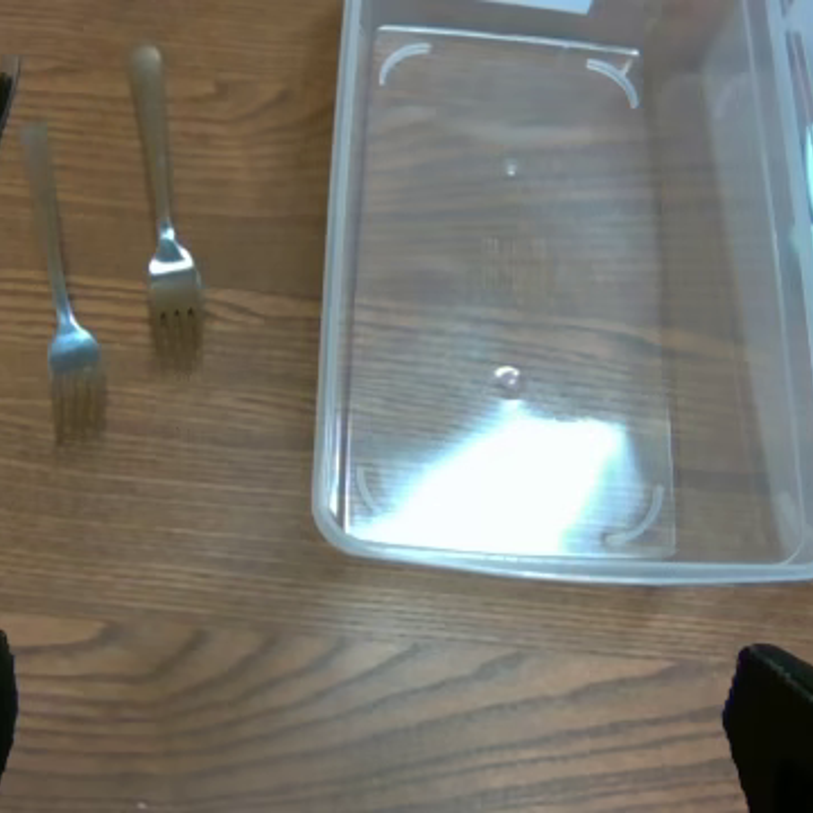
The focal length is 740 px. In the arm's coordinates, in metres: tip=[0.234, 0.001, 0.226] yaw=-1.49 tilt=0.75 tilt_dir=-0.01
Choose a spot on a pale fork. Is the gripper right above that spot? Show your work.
Pale fork: at (175, 281)
Going straight down, the gripper lands at: (325, 639)
Error right in the picture ≈ -0.078 m
Error up in the picture ≈ 0.166 m
Picture right, in the arm's axes = (cos(yaw), sin(yaw)) = (cos(-1.49), sin(-1.49)) = (0.081, -0.997)
Picture up, in the arm's axes = (-sin(yaw), cos(yaw)) = (0.997, 0.081)
Move = error right × picture right + error up × picture up = -0.078 × (0.081, -0.997) + 0.166 × (0.997, 0.081) = (0.159, 0.091) m
New position = tip + move = (0.234, 0.001) + (0.159, 0.091) = (0.393, 0.092) m
Distance to move = √(0.159² + 0.091²) = 0.183 m
Lined up (within 0.02 m)? 0.183 ≥ 0.02, so no
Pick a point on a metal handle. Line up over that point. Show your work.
Metal handle: at (143, 64)
Going straight down, the gripper lands at: (325, 639)
Error right in the picture ≈ -0.106 m
Error up in the picture ≈ 0.296 m
Picture right, in the arm's axes = (cos(yaw), sin(yaw)) = (cos(-1.49), sin(-1.49)) = (0.081, -0.997)
Picture up, in the arm's axes = (-sin(yaw), cos(yaw)) = (0.997, 0.081)
Move = error right × picture right + error up × picture up = -0.106 × (0.081, -0.997) + 0.296 × (0.997, 0.081) = (0.287, 0.130) m
New position = tip + move = (0.234, 0.001) + (0.287, 0.130) = (0.521, 0.131) m
Distance to move = √(0.287² + 0.130²) = 0.315 m
Already lined up (within 0.02 m)? 0.315 ≥ 0.02, so no
